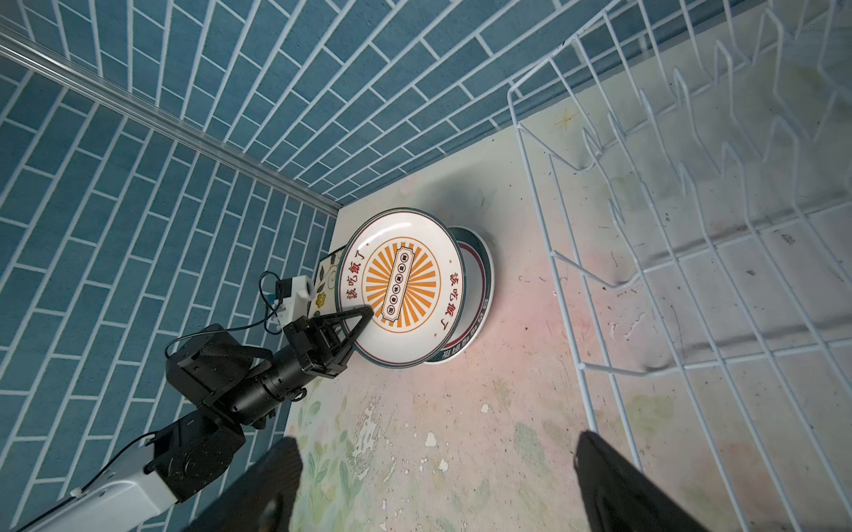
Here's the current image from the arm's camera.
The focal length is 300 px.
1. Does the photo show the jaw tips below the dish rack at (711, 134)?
yes
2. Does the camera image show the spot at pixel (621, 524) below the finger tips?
yes
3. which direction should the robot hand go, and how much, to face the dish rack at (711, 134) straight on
0.270m right, 0.074m up
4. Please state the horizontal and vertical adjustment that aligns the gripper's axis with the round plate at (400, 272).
0.042m left, 0.090m down
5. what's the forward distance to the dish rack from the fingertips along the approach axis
0.256m
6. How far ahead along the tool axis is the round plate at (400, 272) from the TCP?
0.302m
